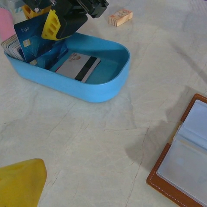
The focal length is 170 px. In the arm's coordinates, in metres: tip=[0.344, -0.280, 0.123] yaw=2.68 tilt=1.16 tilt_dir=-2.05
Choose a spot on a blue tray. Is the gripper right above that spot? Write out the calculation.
Blue tray: at (104, 89)
Spot straight below the gripper: (123, 204)
Gap right in the picture ~ -0.025 m
Gap up in the picture ~ 0.125 m
Picture right, in the arm's axes = (cos(yaw), sin(yaw)) = (cos(2.68), sin(2.68)) = (-0.895, 0.445)
Picture up, in the arm's axes = (-sin(yaw), cos(yaw)) = (-0.445, -0.895)
Move = gap right * picture right + gap up * picture up = -0.025 * (-0.895, 0.445) + 0.125 * (-0.445, -0.895) = (-0.033, -0.123) m
Goal = tip + move = (0.344, -0.280) + (-0.033, -0.123) = (0.311, -0.403) m
Distance to move = sqrt((-0.033)**2 + (-0.123)**2) = 0.127 m
Lined up (within 0.02 m)? 0.127 >= 0.02, so no
